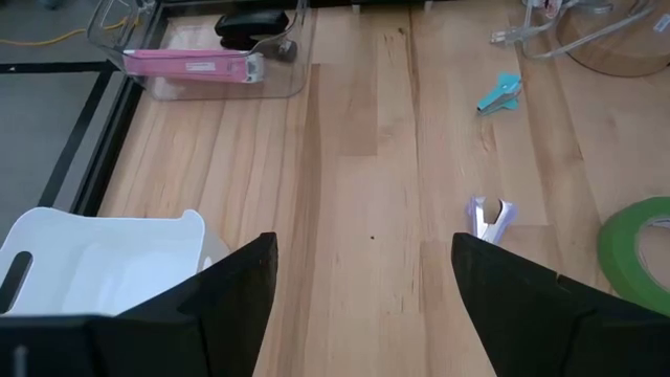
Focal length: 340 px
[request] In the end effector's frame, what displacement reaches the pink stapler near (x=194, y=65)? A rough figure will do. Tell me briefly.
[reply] 19 cm left, 6 cm up and 35 cm forward, relative to the hand.
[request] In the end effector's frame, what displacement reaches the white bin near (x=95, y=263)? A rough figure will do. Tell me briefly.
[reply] 29 cm left, 15 cm down and 23 cm forward, relative to the hand.
